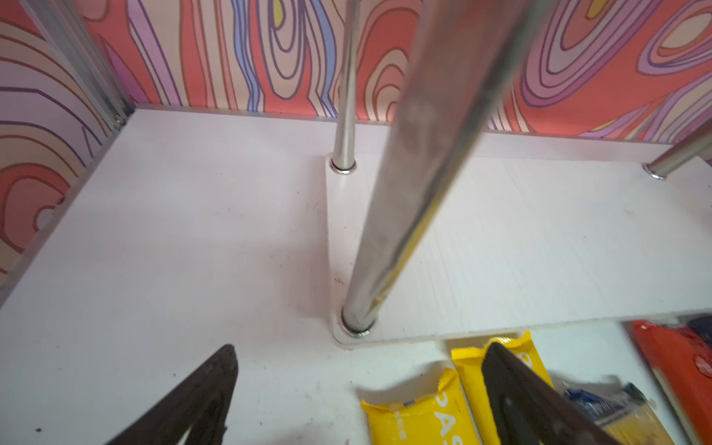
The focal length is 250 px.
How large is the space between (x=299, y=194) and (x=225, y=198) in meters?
0.09

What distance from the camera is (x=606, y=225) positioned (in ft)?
0.96

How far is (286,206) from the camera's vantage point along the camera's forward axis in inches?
12.90

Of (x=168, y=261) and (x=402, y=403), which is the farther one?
(x=168, y=261)

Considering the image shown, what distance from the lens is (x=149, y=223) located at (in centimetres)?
28.9

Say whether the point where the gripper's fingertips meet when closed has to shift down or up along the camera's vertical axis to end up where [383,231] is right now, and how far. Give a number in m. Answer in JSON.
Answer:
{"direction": "up", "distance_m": 0.046}

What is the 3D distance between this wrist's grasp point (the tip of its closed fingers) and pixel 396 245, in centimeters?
4.4

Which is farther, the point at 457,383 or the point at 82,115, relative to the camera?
the point at 82,115

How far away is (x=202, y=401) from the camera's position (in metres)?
0.07

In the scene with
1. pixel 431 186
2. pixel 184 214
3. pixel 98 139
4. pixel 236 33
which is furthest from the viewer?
pixel 98 139

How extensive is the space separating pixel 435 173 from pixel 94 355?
313 millimetres

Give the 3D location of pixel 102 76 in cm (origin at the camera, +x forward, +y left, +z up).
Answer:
(37.9, 38.7, 20.0)

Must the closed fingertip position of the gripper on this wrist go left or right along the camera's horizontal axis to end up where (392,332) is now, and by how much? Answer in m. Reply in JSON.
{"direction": "right", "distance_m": 0.027}

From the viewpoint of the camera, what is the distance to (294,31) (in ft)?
1.21

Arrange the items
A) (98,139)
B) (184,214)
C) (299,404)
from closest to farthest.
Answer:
(299,404), (184,214), (98,139)

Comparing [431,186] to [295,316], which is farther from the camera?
[295,316]

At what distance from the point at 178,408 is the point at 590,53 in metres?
0.66

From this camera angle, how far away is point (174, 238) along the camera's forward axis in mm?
283

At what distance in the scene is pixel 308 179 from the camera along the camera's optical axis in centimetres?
35.9

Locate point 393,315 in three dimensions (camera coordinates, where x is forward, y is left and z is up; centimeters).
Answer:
(20.2, -2.9, -7.4)

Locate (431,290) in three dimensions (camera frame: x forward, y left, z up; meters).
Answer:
(0.219, -0.064, -0.059)

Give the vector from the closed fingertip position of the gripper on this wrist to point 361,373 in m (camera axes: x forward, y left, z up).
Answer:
(0.140, -0.004, -0.085)

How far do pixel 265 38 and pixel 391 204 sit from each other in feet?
1.33

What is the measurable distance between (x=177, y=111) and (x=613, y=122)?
2.842 feet

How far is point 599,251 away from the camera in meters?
0.27

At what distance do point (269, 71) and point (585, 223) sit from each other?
0.48 m

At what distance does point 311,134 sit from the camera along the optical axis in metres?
0.41
